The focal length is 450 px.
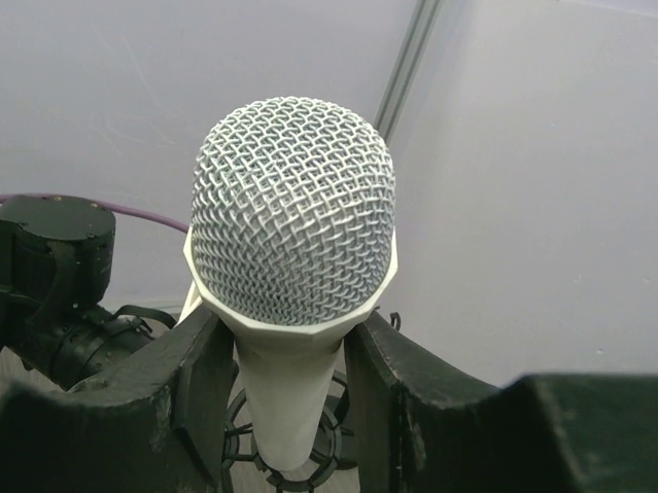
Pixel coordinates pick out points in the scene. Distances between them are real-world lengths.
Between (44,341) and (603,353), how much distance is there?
588 millimetres

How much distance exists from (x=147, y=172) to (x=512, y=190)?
534 millimetres

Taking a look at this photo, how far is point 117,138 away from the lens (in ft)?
2.00

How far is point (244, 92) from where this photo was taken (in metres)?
0.67

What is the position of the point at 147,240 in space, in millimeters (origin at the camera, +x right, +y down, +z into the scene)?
(-302, -10, 721)

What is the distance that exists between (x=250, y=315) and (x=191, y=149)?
0.63 metres

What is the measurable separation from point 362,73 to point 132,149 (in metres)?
0.40

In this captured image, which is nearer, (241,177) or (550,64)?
(241,177)

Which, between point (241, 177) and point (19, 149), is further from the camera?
point (19, 149)

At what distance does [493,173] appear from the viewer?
672 millimetres

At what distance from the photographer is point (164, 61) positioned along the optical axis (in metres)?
0.59

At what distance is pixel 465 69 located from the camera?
71.1 cm

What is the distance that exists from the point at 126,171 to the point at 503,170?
551 mm

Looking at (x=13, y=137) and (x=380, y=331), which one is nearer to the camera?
(x=380, y=331)

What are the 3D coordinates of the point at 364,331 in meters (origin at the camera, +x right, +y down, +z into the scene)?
(0.008, 0.021, 0.108)

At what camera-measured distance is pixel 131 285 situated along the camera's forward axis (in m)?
0.75

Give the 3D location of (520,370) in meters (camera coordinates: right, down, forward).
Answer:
(0.267, 0.173, 0.637)

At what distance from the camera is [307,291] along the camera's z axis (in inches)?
3.57

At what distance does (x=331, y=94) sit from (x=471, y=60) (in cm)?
22.3

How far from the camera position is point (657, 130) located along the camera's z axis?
513mm

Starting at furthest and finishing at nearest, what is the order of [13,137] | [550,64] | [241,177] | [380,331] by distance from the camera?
[550,64]
[13,137]
[380,331]
[241,177]

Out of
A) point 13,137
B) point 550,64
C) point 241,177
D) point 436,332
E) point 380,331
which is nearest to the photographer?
point 241,177

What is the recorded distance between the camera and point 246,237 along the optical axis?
0.281 feet
